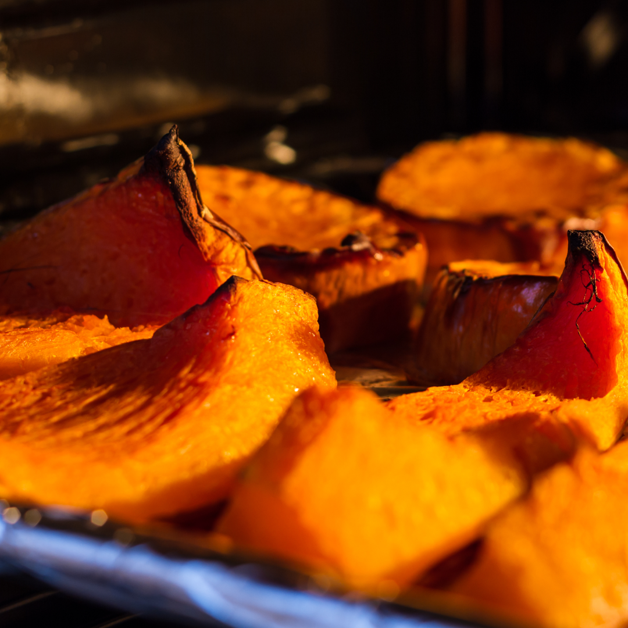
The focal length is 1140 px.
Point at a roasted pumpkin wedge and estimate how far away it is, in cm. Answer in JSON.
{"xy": [368, 489], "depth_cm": 25.1}
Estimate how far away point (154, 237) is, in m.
0.33
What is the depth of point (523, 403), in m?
0.30
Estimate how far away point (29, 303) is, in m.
0.34
